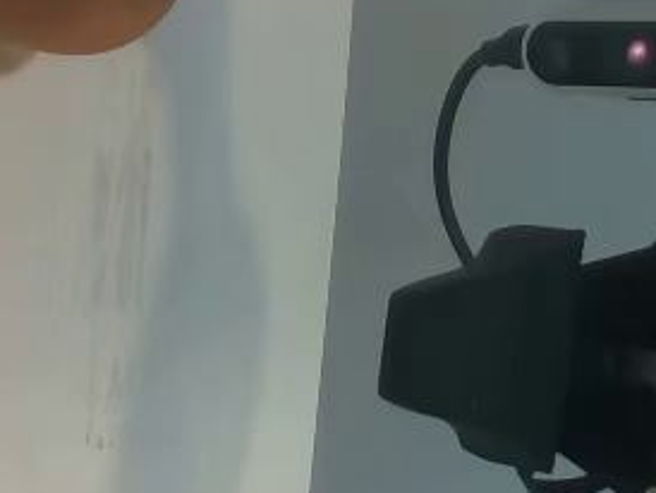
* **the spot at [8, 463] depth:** 48.5 cm.
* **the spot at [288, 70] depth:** 67.9 cm.
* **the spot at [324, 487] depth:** 94.1 cm.
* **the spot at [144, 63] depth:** 54.6 cm.
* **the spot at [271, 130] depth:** 66.7 cm.
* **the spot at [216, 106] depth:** 60.8 cm.
